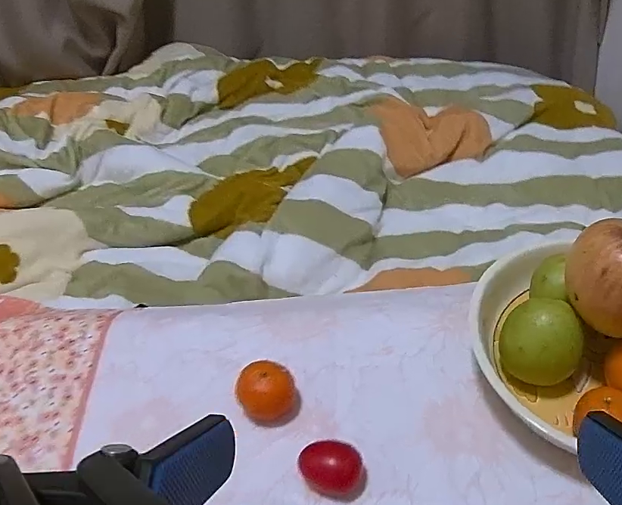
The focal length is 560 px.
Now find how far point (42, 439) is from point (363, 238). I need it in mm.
513 mm.
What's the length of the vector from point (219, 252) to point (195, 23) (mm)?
901 mm.
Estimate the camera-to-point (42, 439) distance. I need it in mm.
330 mm.
